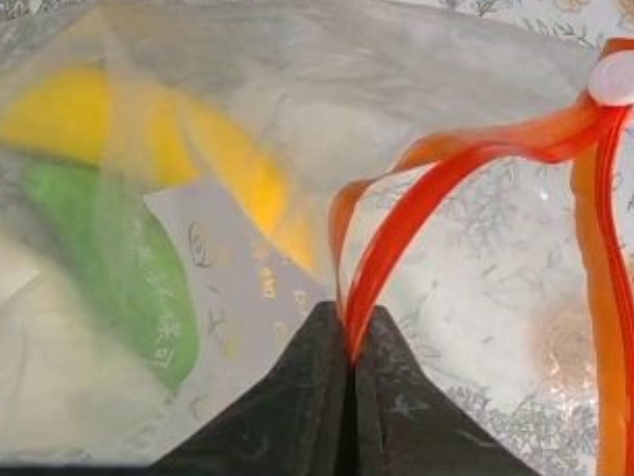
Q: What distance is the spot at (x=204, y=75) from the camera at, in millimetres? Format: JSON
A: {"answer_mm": 331}
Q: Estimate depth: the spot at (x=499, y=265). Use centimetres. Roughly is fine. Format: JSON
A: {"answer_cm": 37}
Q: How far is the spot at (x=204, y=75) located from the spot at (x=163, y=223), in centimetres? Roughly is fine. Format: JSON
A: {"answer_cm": 6}
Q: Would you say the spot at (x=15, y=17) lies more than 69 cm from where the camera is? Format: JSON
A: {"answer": false}
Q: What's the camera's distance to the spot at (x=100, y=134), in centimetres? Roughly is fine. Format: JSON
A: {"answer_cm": 32}
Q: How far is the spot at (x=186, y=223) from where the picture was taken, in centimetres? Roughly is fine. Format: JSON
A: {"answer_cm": 31}
